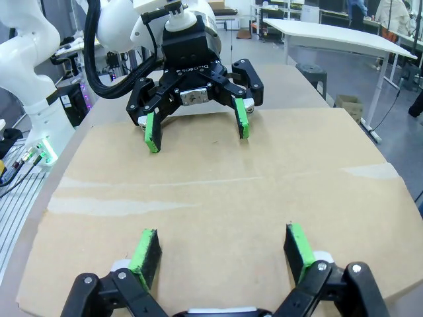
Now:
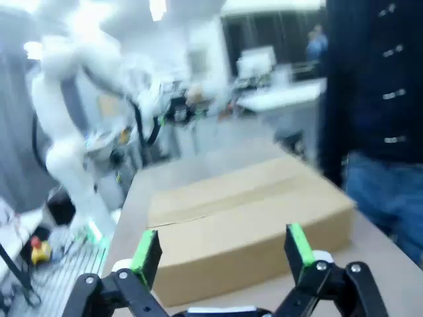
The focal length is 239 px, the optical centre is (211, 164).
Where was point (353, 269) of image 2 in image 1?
on the gripper
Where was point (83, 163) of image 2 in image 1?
[40, 63]
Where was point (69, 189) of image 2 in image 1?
[20, 98]
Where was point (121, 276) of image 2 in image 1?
on the gripper
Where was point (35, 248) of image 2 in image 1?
out of view
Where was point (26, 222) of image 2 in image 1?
out of view
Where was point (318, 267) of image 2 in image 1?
on the gripper
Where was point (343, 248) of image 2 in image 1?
hidden
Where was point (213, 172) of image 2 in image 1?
hidden
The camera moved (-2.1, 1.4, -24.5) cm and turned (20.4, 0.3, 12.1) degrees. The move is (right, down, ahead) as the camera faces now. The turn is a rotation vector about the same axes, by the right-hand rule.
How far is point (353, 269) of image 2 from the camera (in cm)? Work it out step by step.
Match in image 1: it moves with the camera, so can't triangulate
Depth by eye ≈ 8.6 cm
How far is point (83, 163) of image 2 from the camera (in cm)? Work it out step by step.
Match in image 1: (40, 63)
Lens distortion: too large to triangulate
Depth by eye ≈ 74.6 cm
